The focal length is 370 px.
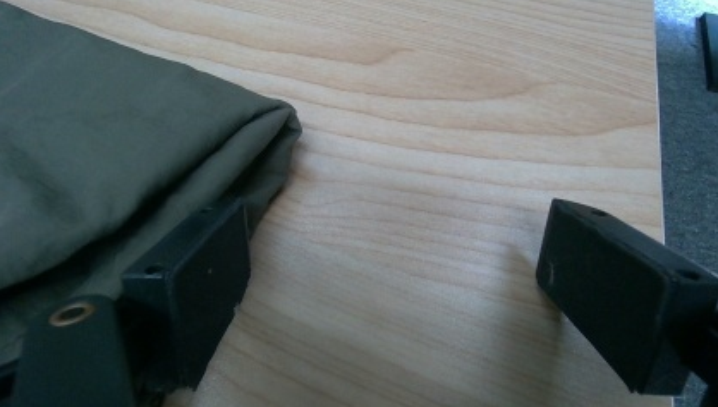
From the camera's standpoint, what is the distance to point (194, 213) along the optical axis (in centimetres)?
8.0

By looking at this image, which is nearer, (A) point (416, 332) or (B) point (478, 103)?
(A) point (416, 332)

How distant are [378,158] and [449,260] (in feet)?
0.128

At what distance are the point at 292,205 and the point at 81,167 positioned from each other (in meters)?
0.055

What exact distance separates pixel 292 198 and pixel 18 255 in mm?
64

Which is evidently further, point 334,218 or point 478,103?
point 478,103

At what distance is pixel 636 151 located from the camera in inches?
4.76

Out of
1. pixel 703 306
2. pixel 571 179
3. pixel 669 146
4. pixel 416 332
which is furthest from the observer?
pixel 669 146

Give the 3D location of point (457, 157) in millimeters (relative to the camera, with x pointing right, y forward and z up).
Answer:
(32, 120, 15)

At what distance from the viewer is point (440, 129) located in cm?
12.5

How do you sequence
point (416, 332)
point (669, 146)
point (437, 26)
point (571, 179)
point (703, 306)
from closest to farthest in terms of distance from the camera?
point (703, 306), point (416, 332), point (571, 179), point (437, 26), point (669, 146)

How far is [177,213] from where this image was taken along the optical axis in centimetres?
8.5

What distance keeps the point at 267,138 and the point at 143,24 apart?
10.6 cm

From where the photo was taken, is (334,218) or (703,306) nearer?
(703,306)

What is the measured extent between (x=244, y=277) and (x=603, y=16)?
0.171 meters

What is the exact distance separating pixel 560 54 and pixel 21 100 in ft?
0.608

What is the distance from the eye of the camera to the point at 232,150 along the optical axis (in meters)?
0.089

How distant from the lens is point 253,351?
3.69 inches

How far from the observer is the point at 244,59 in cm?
14.2

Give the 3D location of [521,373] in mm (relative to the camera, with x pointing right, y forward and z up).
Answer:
(40, 91, -42)

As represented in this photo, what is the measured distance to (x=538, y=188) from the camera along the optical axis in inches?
4.51

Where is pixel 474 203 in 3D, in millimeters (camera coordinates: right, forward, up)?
(35, 112, 0)

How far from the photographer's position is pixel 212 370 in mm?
91
